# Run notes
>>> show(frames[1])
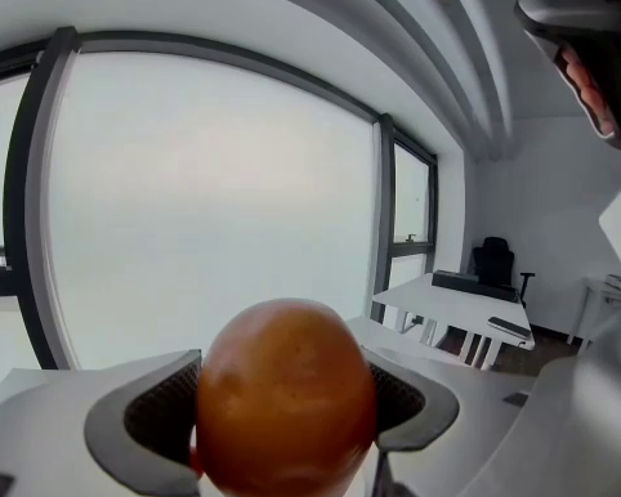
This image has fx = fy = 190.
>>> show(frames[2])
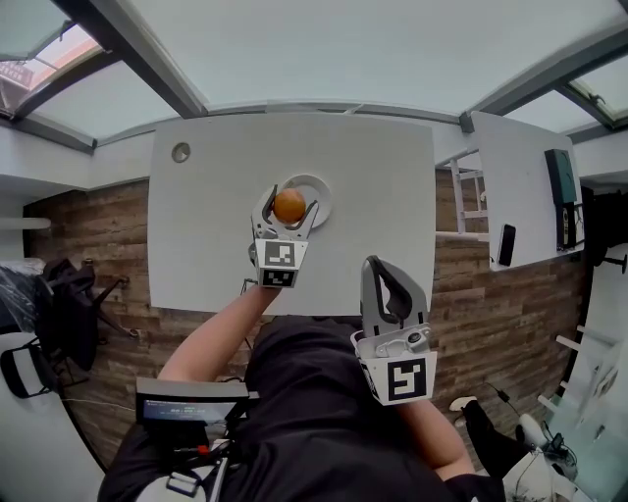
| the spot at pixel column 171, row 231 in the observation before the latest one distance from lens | 21.5 inches |
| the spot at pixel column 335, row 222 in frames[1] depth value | 40.0 inches |
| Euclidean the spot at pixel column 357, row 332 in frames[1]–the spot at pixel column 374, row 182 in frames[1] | 38.2 inches |
